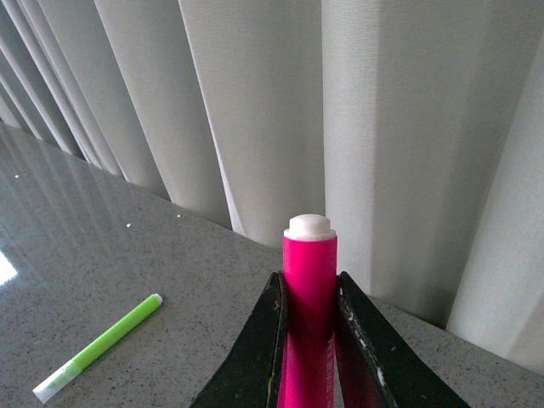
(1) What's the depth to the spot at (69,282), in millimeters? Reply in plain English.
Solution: From the viewpoint of this photo, the spot at (69,282) is 419 millimeters away.
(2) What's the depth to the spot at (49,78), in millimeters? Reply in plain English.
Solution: From the viewpoint of this photo, the spot at (49,78) is 541 millimeters away.
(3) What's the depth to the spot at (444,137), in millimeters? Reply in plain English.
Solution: From the viewpoint of this photo, the spot at (444,137) is 264 millimeters away.
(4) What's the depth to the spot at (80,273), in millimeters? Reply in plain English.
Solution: From the viewpoint of this photo, the spot at (80,273) is 431 millimeters away.
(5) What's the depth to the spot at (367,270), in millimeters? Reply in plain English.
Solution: From the viewpoint of this photo, the spot at (367,270) is 329 millimeters away.
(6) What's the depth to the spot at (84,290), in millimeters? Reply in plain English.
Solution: From the viewpoint of this photo, the spot at (84,290) is 405 millimeters away.
